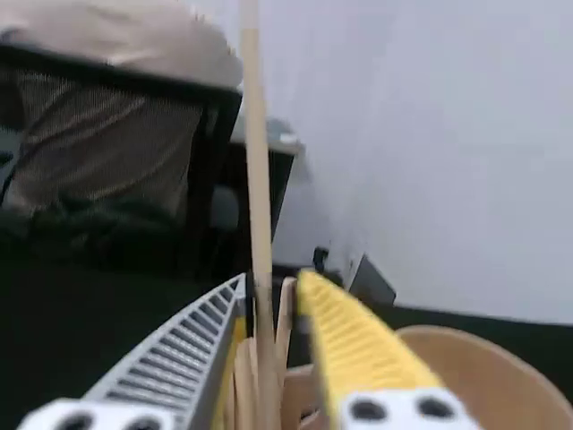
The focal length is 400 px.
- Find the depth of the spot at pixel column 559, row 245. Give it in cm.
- 78.5 cm
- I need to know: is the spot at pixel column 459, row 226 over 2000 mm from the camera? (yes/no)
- No
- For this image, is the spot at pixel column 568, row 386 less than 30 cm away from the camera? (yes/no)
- No
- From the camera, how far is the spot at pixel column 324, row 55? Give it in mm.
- 1715 mm
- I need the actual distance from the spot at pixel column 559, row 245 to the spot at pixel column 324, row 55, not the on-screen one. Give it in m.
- 1.241 m
